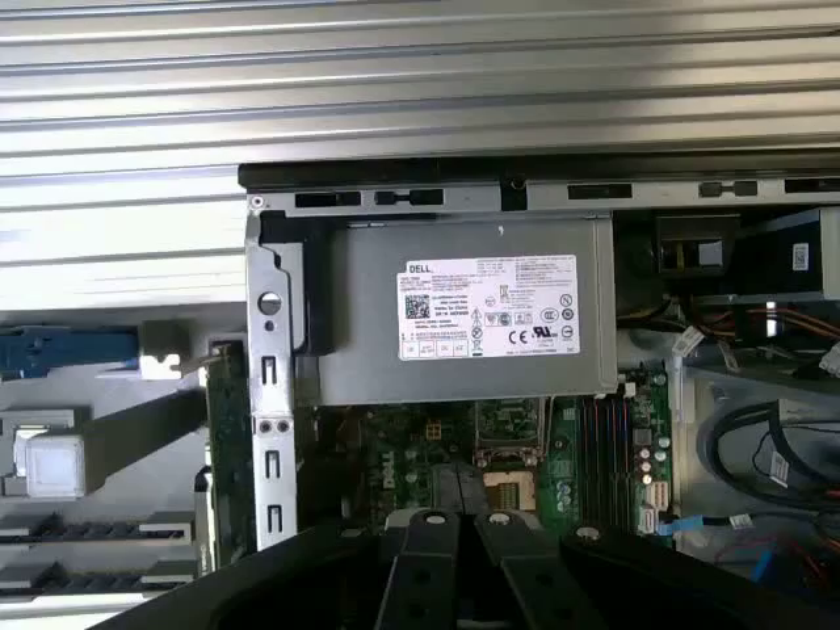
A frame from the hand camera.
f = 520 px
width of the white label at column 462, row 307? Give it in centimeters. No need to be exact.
4 cm

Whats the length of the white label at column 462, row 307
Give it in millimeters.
77 mm

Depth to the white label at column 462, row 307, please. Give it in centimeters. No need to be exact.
22 cm

